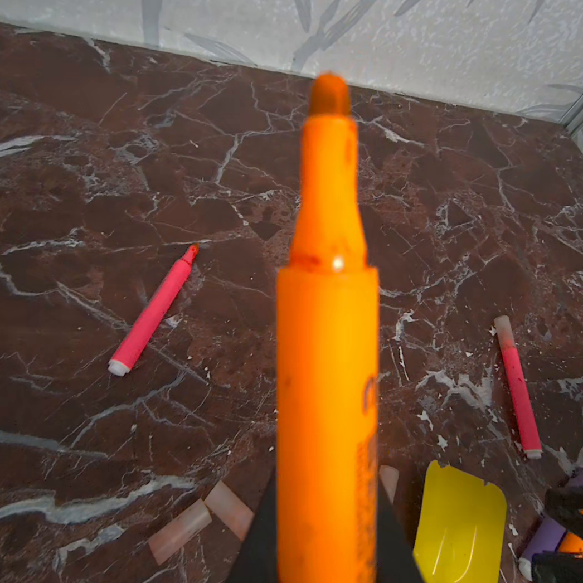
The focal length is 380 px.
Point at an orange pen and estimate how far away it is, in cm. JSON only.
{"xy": [327, 340], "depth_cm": 4.9}
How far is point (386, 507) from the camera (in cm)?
8.1
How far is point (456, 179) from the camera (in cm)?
54.4
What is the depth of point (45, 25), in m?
0.45
